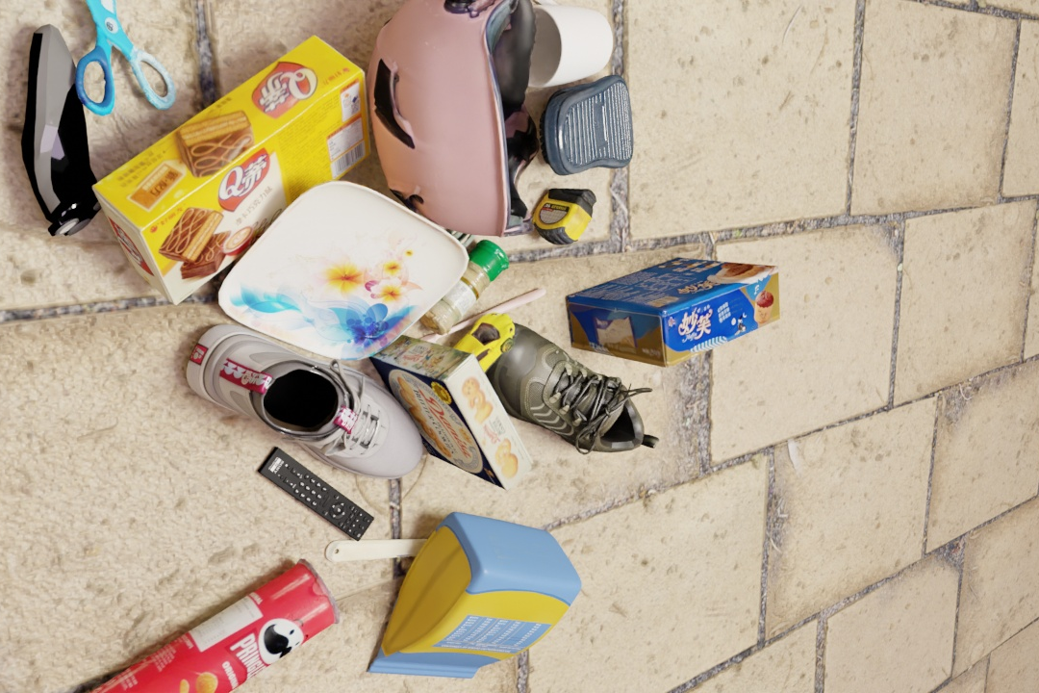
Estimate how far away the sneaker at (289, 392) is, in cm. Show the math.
Edges: (197, 342), (421, 459)
Real size across the view ≈ 23.5 cm
Size in pixels = √((421 − 197)² + (459 − 342)²) = 253 px
Focal length ≈ 880 px
Distance = focal length × real size / size in pixels = 880 × 23.5 / 253 = 81.7 cm
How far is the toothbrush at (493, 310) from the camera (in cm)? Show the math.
Edges: (424, 340), (546, 290)
Real size across the view ≈ 14.5 cm
Size in pixels = √((546 − 424)² + (340 − 290)²) = 132 px
Distance = focal length × real size / size in pixels = 880 × 14.5 / 132 = 96.7 cm
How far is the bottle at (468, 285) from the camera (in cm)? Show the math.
Edges: (499, 246), (427, 328)
Real size across the view ≈ 11.5 cm
Size in pixels = √((499 − 427)² + (328 − 246)²) = 109 px
Distance = focal length × real size / size in pixels = 880 × 11.5 / 109 = 92.8 cm
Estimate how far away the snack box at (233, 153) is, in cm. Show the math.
Edges: (120, 248), (364, 80)
Real size across the view ≈ 24.7 cm
Size in pixels = √((364 − 120)² + (248 − 80)²) = 296 px
Distance = focal length × real size / size in pixels = 880 × 24.7 / 296 = 73.4 cm
